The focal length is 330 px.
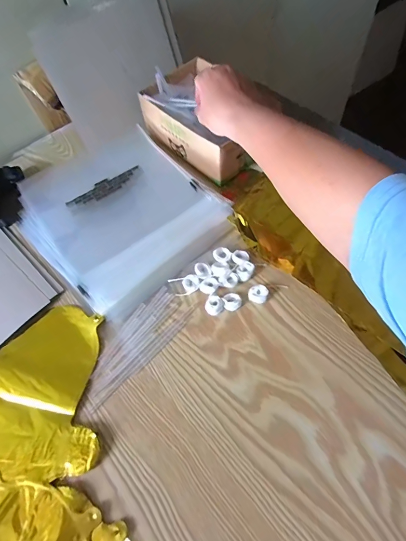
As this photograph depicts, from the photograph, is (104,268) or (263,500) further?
(104,268)

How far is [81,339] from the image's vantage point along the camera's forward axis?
38.0 centimetres

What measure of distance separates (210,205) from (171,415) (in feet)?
0.86

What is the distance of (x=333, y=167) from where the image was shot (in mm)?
279

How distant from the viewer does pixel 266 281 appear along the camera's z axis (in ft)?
1.32

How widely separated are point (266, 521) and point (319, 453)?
75 millimetres

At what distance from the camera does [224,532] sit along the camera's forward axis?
288 millimetres

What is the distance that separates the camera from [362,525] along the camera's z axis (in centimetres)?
28.3

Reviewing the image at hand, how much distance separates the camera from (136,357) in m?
0.37

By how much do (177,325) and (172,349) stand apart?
1.15 inches

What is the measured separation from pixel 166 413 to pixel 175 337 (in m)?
0.08

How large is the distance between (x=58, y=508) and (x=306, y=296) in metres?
0.33

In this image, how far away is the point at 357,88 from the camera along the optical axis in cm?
177.5

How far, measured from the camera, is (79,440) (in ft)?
1.07

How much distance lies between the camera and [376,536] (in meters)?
0.28

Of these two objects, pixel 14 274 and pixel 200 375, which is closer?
pixel 200 375

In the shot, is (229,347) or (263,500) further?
(229,347)

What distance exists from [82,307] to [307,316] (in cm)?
26.5

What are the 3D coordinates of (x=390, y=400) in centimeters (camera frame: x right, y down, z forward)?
(18.6, 12.9, 32.9)

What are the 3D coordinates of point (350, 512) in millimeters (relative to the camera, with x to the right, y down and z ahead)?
(127, 209, 288)

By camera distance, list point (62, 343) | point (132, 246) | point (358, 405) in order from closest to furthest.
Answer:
1. point (358, 405)
2. point (62, 343)
3. point (132, 246)

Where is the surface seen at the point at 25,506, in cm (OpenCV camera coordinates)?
(-16.3, 21.6, 30.5)

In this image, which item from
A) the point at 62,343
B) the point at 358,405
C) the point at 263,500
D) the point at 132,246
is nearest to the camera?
the point at 263,500
